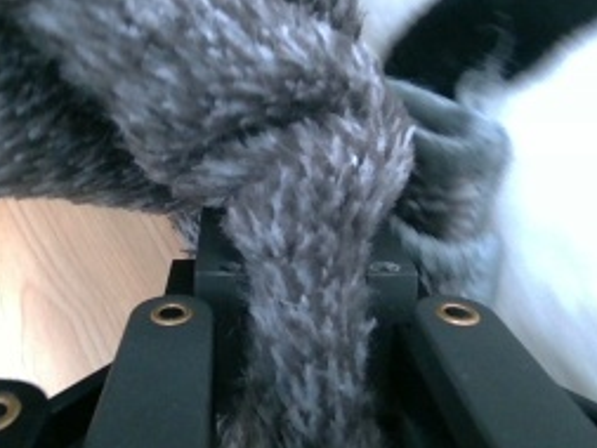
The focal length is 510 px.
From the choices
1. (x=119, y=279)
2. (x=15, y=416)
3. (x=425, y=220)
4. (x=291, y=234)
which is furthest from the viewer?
(x=119, y=279)

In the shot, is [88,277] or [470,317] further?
[88,277]

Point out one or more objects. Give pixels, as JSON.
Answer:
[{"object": "scarf", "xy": [239, 74]}]

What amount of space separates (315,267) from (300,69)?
0.029m

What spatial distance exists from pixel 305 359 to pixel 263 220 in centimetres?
2.1

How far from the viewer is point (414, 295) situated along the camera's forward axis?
79 mm

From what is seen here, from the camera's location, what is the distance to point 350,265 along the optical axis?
0.076 metres

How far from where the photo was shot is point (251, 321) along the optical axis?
0.076 m

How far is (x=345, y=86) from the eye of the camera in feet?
0.259

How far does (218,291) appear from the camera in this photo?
0.253 feet

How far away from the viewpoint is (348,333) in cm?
7.3

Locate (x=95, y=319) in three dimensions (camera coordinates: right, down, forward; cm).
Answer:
(-7.4, 3.5, 18.3)

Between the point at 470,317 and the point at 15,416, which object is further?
the point at 470,317

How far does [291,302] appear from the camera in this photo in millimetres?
73

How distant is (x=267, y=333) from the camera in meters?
0.074

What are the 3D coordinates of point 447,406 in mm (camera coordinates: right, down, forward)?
(17, 21, 63)

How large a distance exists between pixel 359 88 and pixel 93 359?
145 mm

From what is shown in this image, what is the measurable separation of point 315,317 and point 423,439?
21 mm
